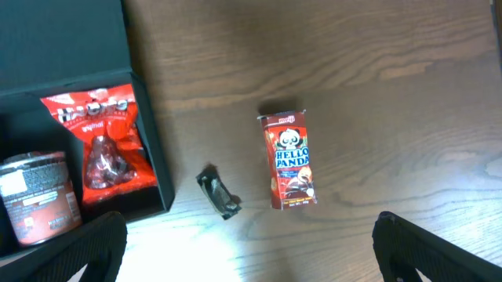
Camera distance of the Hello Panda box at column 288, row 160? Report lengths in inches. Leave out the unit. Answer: 14.9
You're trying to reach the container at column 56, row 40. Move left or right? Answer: left
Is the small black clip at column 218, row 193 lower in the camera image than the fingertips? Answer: no
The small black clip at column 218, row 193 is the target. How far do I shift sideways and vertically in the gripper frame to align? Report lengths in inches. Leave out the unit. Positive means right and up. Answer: [-1.9, -6.6]
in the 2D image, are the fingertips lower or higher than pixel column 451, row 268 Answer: higher
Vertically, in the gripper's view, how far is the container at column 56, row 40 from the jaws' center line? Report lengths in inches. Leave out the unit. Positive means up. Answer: 2.1
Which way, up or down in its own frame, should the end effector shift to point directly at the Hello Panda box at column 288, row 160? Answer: down
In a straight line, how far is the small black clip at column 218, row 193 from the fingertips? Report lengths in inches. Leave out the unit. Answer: 11.9
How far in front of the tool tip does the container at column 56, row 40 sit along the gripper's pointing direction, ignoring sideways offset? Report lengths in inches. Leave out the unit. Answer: 10.2
